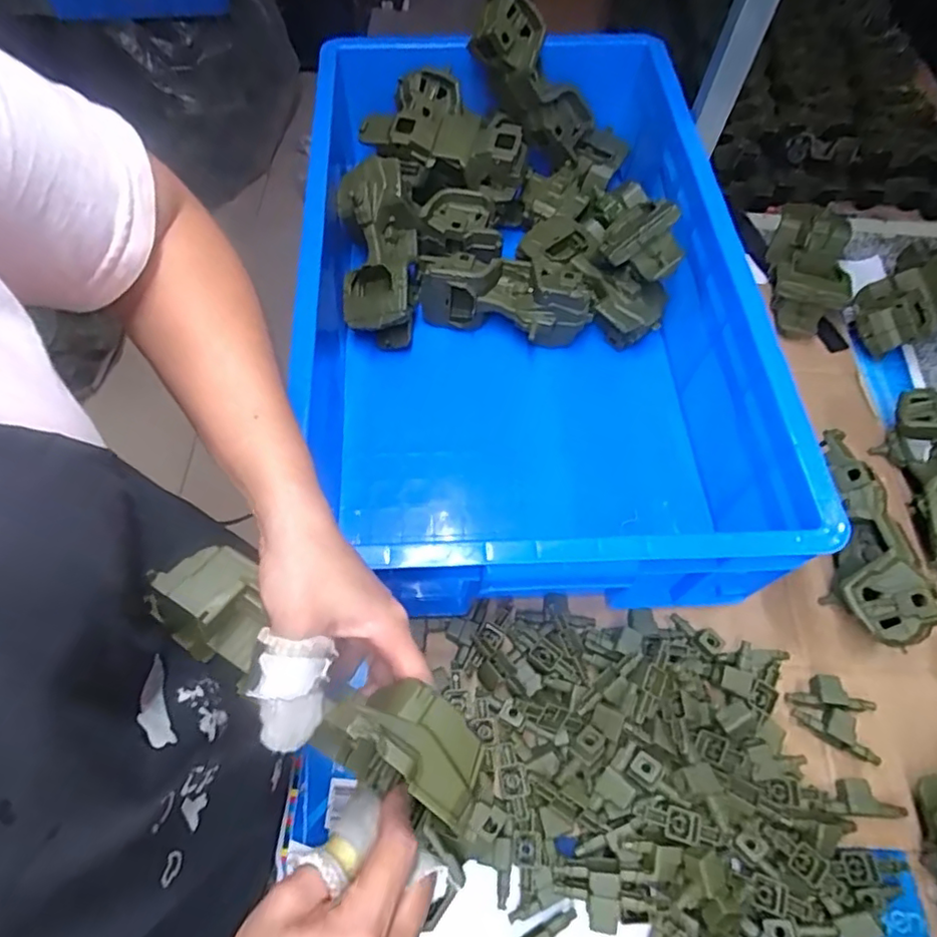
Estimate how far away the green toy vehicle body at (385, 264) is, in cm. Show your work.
Edges: (375, 154), (385, 348)
Physical span ≈ 20.6 cm
Apparent span = √((385 − 375)² + (348 − 154)²) = 194 px
Focal length ≈ 600 px
Distance from the camera = focal length × physical span ÷ apparent span = 600 × 20.6 ÷ 194 = 63.7 cm
